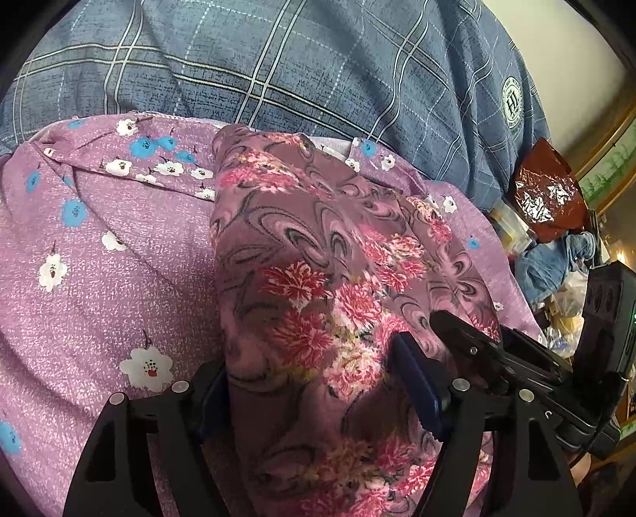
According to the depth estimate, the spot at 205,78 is 18.2cm from the camera.
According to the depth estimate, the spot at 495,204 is 58.4cm from the camera.
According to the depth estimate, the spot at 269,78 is 21.2cm from the camera.
